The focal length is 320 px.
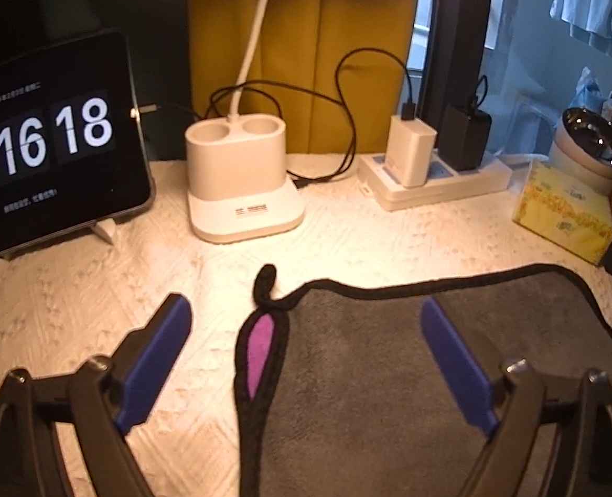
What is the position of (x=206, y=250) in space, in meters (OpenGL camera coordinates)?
(-0.080, -0.003, -0.254)

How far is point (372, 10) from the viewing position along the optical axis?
0.236 m

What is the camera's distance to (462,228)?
0.947 feet

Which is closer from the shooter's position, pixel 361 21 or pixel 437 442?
pixel 437 442

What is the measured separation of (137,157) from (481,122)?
34.2cm

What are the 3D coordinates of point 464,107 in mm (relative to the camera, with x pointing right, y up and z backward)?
(170, 146, -289)

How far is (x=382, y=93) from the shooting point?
0.995 feet

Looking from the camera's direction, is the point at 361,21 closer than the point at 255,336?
No

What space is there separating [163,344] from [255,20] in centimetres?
23.7

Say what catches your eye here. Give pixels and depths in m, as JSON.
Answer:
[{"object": "tablet clock", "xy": [39, 147], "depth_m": 0.203}, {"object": "grey towel", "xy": [390, 378], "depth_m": 0.175}, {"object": "purple under-layer", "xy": [260, 354], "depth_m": 0.188}]

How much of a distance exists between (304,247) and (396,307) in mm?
91

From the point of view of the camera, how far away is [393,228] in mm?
287

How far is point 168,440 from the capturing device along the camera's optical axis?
5.67 inches

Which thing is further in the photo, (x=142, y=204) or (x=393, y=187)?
(x=393, y=187)

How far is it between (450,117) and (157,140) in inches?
12.90

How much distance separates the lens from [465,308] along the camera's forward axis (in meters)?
0.212

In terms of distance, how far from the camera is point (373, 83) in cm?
29.5

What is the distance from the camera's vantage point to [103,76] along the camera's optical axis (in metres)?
0.219
